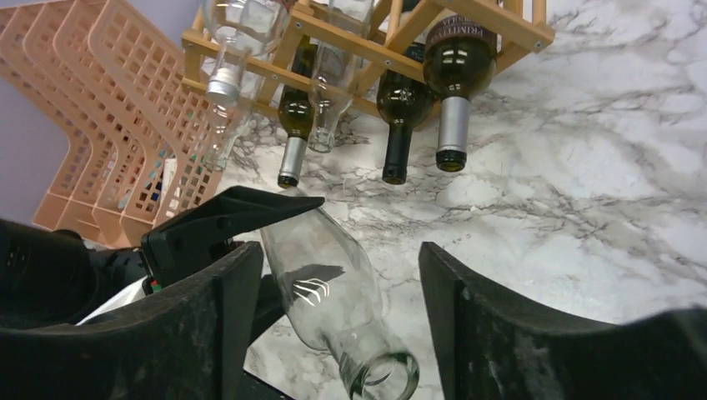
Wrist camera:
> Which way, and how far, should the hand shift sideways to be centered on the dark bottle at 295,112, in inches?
left by 3.0 in
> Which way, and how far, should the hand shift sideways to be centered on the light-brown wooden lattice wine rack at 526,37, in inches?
right by 6.5 in
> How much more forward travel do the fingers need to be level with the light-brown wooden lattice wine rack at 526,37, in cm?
~25.3 cm
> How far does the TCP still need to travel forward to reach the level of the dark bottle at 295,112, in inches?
~13.2 in
